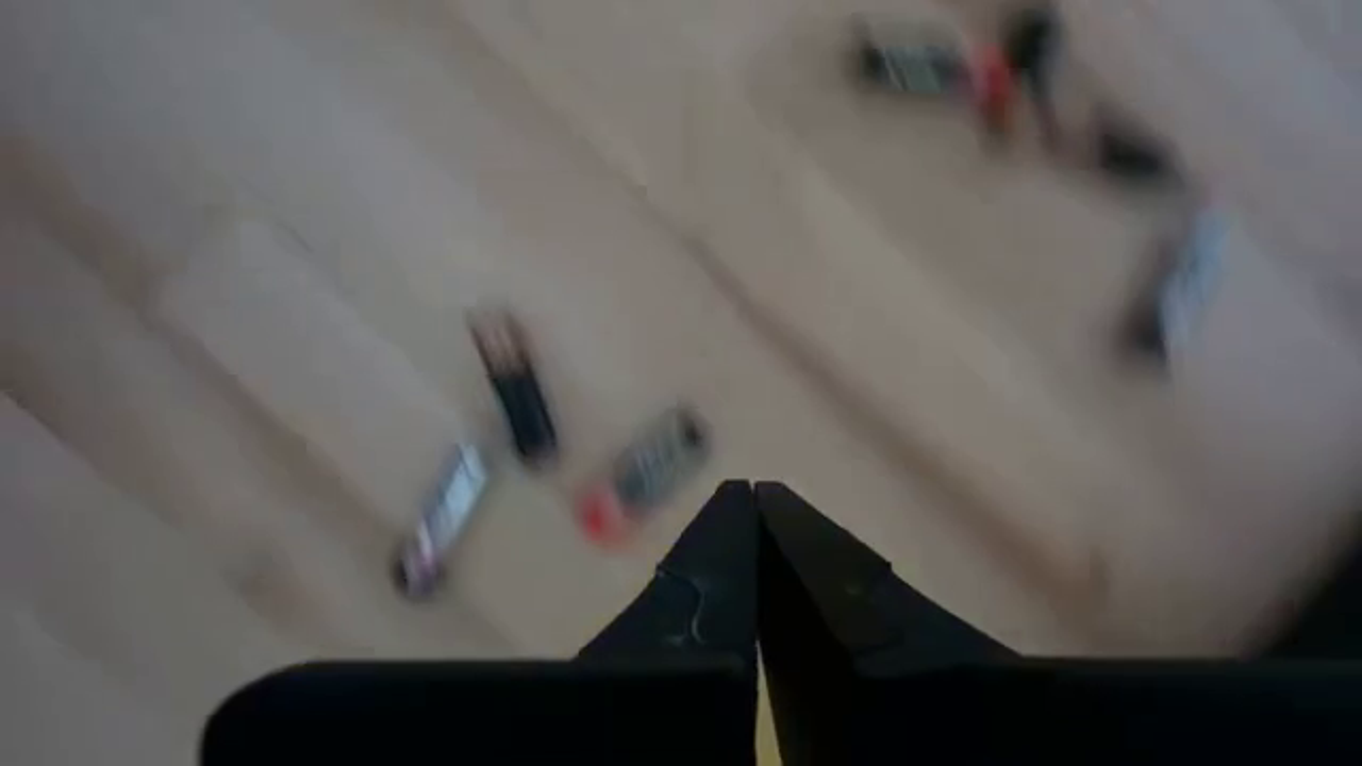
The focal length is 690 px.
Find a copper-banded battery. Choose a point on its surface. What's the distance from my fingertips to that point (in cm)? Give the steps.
Where the fingertips would meet: pixel (755, 504), depth ≈ 10.9 cm
Copper-banded battery: pixel (499, 332), depth ≈ 22.3 cm
Forward = object depth - fingertip depth = 22.3 - 10.9 = 11.4 cm
Right of the fingertips ≈ -7.2 cm
Down from the fingertips ≈ -3.6 cm
Straight-line distance = sqrt(forward^2 + right^2 + down^2) = sqrt(11.4^2 + (-7.2)^2 + (-3.6)^2) = 14.0 cm
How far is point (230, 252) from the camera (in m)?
0.220
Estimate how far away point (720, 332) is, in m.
0.225
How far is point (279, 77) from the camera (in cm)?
21.9
